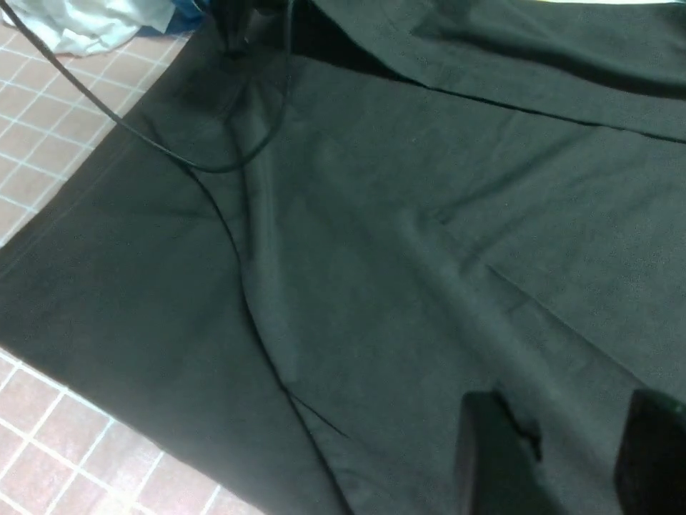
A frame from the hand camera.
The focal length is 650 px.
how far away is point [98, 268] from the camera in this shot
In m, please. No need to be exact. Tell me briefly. The camera is separated from point [98, 268] by 0.52 m.
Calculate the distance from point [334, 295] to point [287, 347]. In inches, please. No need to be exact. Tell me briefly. From point [334, 295] to point [287, 347] it is 2 in.
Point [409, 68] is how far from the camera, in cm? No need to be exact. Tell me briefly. Relative to the camera, point [409, 68] sits at a depth of 58 cm.
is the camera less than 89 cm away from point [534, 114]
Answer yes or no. yes
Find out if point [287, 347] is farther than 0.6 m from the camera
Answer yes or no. no
